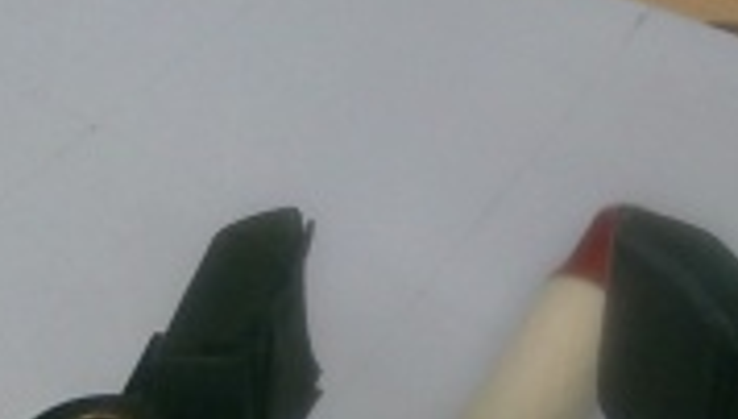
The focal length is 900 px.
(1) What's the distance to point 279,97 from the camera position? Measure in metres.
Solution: The camera is 0.292 m from point 279,97.
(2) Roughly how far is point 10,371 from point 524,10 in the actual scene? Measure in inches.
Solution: About 8.1 in, straight-line.
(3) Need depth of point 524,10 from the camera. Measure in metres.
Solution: Its depth is about 0.319 m.
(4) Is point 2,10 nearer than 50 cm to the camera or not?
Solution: Yes
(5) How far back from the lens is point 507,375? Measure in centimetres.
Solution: Close to 19.6 cm.
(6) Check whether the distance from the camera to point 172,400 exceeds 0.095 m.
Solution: No
